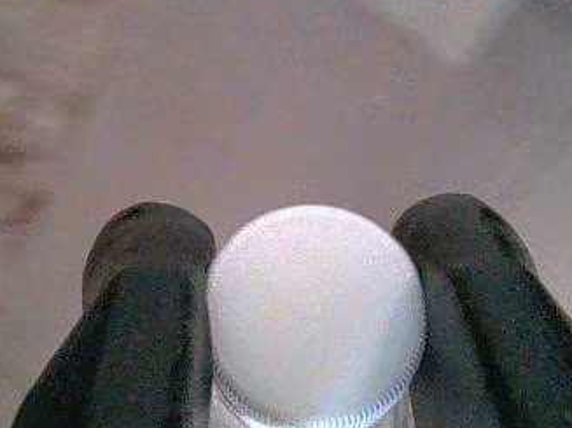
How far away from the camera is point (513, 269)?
0.259 feet

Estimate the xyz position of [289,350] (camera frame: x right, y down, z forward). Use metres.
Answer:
(0.000, 0.015, 0.081)

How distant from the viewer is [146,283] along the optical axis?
76 mm

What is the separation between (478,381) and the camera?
6.7 centimetres

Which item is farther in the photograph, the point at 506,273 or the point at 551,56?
the point at 551,56

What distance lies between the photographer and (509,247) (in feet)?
0.279

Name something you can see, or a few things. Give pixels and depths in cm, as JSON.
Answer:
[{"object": "bottle", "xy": [315, 348], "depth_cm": 8.1}]

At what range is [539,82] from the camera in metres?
0.611

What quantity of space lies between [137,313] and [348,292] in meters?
0.025

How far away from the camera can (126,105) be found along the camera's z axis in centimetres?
64.7

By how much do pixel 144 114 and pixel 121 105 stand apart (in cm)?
2.3

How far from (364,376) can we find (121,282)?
0.029 metres

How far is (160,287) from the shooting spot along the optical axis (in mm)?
76

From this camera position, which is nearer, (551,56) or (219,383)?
(219,383)

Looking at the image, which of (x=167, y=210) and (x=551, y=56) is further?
(x=551, y=56)

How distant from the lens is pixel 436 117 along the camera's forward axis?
62.0cm

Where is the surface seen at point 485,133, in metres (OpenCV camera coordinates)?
(0.170, -0.069, 0.617)

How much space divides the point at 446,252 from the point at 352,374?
0.018m
